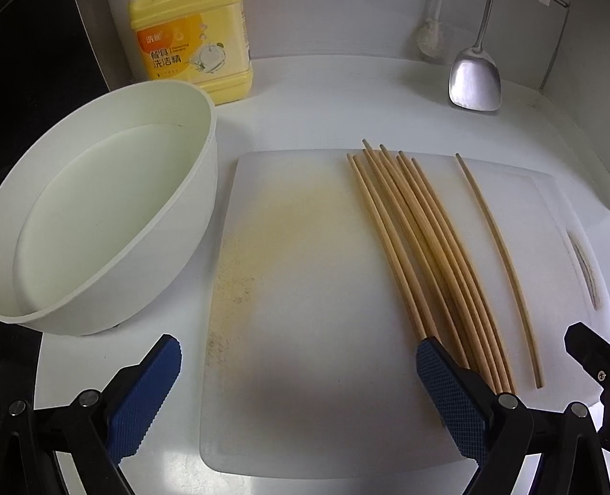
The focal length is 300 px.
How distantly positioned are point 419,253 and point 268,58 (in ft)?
1.166

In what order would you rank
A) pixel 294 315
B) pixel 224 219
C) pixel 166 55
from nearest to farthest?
pixel 294 315 → pixel 224 219 → pixel 166 55

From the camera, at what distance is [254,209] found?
0.786 ft

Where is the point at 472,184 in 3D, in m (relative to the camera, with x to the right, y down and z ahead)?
(0.166, -0.063, 0.253)

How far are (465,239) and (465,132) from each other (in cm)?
19.7

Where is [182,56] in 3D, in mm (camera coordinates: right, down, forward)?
(-146, -233, 279)

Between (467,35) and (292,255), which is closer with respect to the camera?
(292,255)

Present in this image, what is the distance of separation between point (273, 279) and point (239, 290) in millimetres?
25

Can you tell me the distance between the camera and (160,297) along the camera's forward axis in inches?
8.23

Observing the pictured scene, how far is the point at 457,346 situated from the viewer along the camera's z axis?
16.7 centimetres

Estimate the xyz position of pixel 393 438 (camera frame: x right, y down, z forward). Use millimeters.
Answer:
(54, 115, 144)

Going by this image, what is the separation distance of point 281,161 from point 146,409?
240 mm

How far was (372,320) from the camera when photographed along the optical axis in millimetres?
186

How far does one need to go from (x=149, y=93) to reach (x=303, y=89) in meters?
0.212

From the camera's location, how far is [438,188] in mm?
250

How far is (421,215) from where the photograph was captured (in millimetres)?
221

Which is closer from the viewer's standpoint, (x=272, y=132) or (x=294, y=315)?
(x=294, y=315)

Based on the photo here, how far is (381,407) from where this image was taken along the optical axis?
0.511ft

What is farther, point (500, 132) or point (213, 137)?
point (500, 132)

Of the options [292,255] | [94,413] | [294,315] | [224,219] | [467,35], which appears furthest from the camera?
[467,35]

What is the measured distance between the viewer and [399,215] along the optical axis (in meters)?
0.227

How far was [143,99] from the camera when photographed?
0.277m

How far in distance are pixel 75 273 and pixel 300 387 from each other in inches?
8.15
